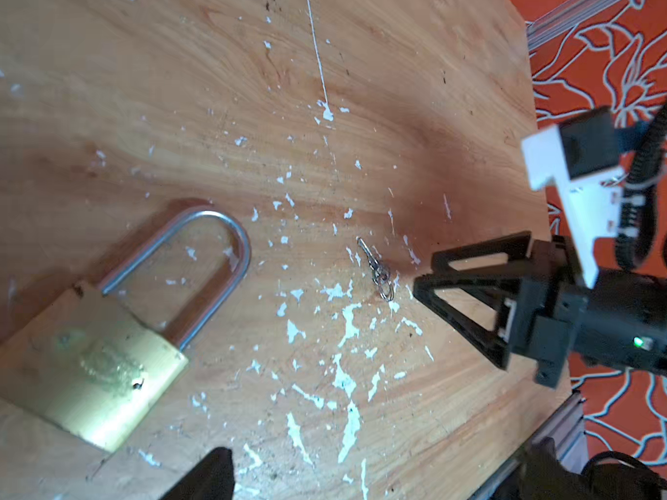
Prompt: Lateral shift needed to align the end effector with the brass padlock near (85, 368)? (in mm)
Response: Left: 116 mm

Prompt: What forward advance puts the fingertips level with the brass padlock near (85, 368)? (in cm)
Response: 4.3 cm

